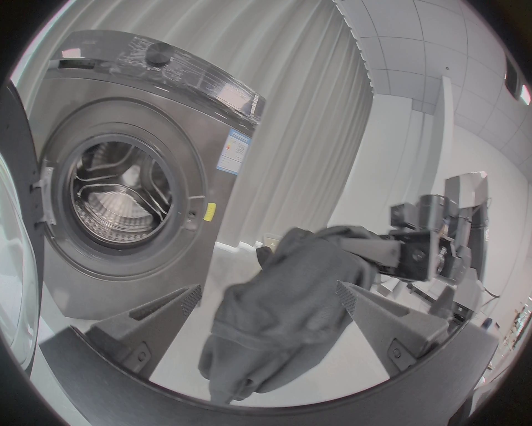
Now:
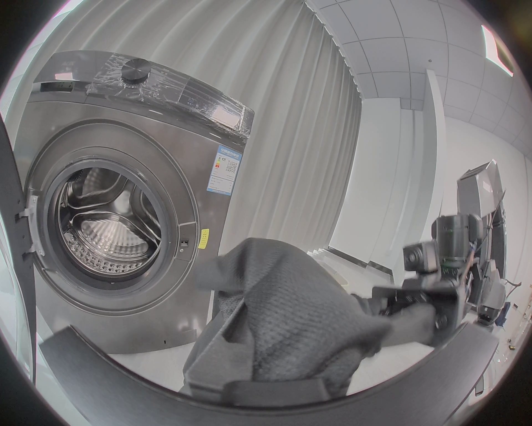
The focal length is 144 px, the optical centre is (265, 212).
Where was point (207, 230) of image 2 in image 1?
[214, 205]
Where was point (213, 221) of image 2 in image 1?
[220, 197]
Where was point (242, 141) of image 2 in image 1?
[251, 127]
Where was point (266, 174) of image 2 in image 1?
[270, 157]
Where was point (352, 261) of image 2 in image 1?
hidden
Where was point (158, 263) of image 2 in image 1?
[165, 232]
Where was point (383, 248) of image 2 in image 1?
hidden
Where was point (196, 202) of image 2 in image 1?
[206, 178]
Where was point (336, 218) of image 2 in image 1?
[333, 208]
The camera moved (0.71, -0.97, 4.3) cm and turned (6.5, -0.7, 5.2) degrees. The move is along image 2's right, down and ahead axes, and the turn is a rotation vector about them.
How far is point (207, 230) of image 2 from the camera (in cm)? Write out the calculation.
In image 1: (214, 205)
Lens distortion: small
Without the rotation = (214, 205) rotated by (-6.5, 0.7, -5.2) degrees = (216, 226)
Disparity in x = 216 - 207 = 9 px, too small to triangulate
Depth ≈ 34.3 cm
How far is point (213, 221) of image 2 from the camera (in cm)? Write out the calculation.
In image 1: (220, 197)
Lens distortion: small
Without the rotation = (220, 197) rotated by (-6.5, 0.7, -5.2) degrees = (222, 217)
Disparity in x = 222 - 213 = 9 px, too small to triangulate
Depth ≈ 34.9 cm
